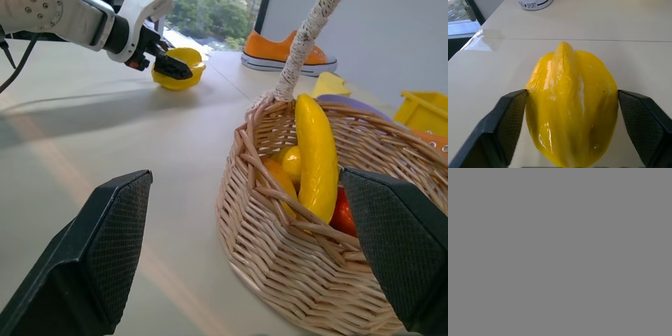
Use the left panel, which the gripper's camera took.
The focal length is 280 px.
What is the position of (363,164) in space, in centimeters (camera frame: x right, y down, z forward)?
(15.4, -0.3, 29.6)

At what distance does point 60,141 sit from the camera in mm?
320

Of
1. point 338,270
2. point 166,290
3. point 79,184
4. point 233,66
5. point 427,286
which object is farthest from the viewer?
point 233,66

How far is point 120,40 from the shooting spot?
0.370 m

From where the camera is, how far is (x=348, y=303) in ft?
0.532

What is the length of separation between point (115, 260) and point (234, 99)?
49.3 cm

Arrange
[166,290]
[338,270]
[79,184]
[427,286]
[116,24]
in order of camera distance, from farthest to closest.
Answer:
[116,24], [79,184], [166,290], [338,270], [427,286]

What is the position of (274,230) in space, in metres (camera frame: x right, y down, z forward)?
(0.033, 0.038, 0.167)

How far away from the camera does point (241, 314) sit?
203mm

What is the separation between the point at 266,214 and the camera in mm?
174

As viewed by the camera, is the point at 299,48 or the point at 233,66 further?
the point at 233,66

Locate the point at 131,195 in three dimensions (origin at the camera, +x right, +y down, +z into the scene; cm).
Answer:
(-2.6, 0.8, 8.0)

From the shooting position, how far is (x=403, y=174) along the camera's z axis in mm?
265

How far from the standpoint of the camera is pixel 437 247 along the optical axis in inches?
2.27

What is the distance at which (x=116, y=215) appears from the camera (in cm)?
6.9

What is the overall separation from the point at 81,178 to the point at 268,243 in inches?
8.02

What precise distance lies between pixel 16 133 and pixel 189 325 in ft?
0.948

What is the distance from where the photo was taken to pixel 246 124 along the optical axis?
227 millimetres

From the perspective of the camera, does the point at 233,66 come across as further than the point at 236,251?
Yes

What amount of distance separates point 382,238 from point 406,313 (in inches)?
0.74

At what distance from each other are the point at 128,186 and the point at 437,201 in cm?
27.0

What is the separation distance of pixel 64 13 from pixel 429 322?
387mm

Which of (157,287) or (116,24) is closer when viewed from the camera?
(157,287)
